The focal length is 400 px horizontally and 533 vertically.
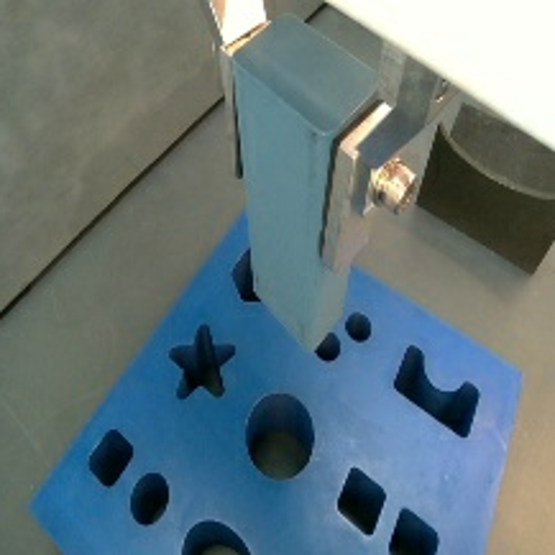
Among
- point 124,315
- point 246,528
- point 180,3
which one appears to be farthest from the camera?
point 180,3

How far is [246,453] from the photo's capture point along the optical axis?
0.246 m

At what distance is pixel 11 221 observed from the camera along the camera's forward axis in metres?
0.353

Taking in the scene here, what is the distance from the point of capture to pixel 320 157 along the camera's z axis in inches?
4.67

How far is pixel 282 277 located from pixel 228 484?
0.376 ft

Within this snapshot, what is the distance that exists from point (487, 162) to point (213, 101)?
0.316 m

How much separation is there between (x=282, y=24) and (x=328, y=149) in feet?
0.131

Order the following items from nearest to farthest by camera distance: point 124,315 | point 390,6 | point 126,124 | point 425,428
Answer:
point 390,6
point 425,428
point 124,315
point 126,124

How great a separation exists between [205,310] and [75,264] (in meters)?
0.165

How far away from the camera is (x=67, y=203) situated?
38.3 cm

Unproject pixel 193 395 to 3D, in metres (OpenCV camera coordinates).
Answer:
(-0.056, 0.058, 0.264)

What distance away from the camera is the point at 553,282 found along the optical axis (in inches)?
14.70

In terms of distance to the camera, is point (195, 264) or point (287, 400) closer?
point (287, 400)

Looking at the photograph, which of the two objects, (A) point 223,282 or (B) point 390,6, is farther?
(A) point 223,282

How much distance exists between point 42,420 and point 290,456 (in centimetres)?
19.4

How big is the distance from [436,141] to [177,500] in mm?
314

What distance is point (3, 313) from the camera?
0.352 metres

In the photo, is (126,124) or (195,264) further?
(126,124)

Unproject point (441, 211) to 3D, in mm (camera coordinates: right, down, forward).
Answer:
(164, -50, 405)

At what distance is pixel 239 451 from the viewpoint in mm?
247

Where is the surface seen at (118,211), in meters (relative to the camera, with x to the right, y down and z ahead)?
(-0.165, -0.052, 0.412)

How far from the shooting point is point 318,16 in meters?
0.605

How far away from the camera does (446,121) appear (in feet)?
1.593
